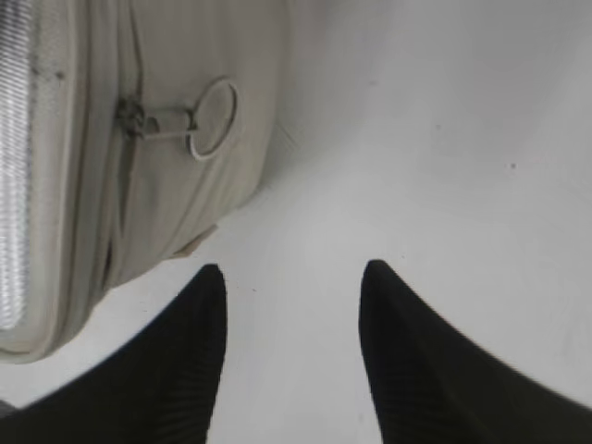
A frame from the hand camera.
quick check: the bag at pixel (139,102) left or right of the tool tip left
If the end effector travels 7.4 centimetres straight along where it's pointed, does it stop short of the bag at pixel (139,102)? (Y/N) N
